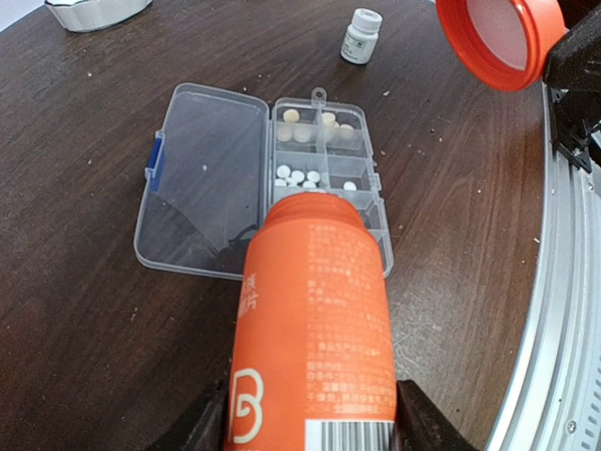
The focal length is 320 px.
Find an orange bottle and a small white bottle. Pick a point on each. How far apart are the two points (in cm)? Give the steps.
Orange bottle: at (315, 329), depth: about 7.9 cm
Small white bottle: at (362, 35), depth: about 24.5 cm
Difference across the image: about 21.0 cm
Depth difference = 24.5 - 7.9 = 16.6 cm
Straight-line distance = sqrt(difference across the image^2 + depth difference^2) = sqrt(21.0^2 + 16.6^2) = 26.8 cm
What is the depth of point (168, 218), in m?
0.171
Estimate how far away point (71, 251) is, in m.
0.151
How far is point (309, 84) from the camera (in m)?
0.246
